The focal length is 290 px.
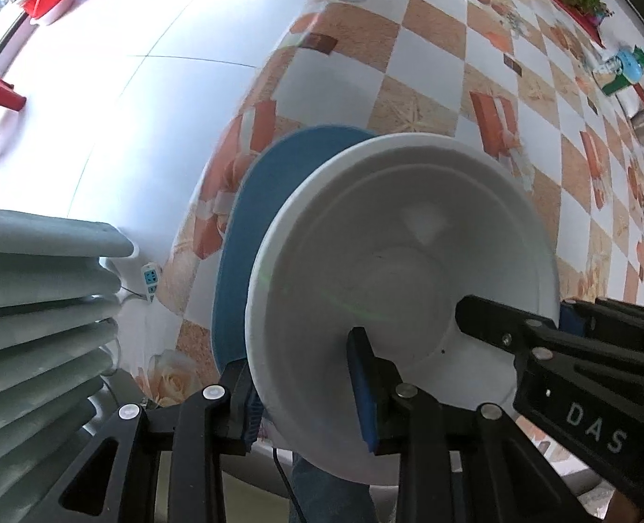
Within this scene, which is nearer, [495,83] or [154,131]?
[495,83]

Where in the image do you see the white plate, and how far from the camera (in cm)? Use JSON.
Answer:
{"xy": [402, 273], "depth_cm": 12.4}

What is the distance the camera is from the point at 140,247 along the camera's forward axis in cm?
66.0

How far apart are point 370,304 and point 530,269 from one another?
0.249 feet

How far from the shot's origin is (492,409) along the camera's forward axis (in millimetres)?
62

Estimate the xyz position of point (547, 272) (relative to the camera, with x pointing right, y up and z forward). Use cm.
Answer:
(9.8, -0.5, 9.7)

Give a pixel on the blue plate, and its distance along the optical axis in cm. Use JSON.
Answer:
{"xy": [261, 208], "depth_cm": 10.8}

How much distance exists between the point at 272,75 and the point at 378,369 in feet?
0.584

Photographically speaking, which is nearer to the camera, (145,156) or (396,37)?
(396,37)

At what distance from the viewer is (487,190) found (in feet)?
0.325

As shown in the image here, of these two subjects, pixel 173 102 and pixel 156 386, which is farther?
pixel 173 102

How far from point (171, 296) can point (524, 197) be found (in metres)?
0.187

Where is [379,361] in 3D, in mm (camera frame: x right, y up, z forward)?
(20, -35, 95)

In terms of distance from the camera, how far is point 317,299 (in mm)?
107

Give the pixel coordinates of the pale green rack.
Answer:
(18, 302)

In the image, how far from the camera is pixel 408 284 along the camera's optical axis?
0.412 feet

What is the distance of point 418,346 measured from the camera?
5.09 inches

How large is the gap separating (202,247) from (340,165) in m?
0.103

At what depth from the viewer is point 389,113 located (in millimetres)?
165

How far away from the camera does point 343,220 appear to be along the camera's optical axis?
10.1 centimetres
